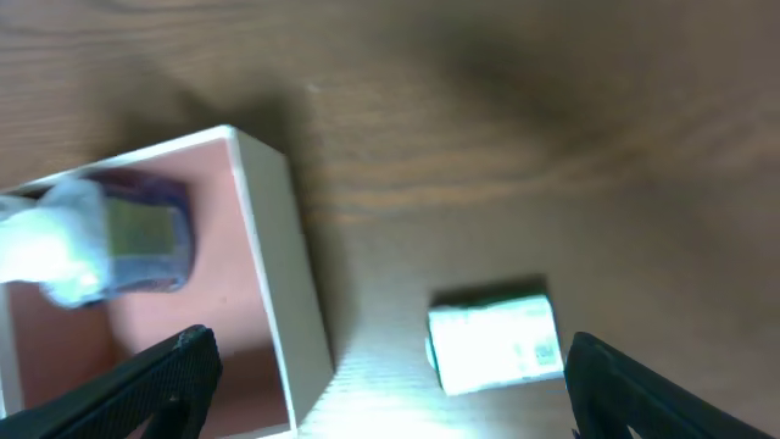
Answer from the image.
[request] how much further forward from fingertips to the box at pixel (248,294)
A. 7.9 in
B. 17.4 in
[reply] A
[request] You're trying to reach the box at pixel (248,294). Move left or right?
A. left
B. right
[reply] A
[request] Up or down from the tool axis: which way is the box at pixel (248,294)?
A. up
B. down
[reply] B
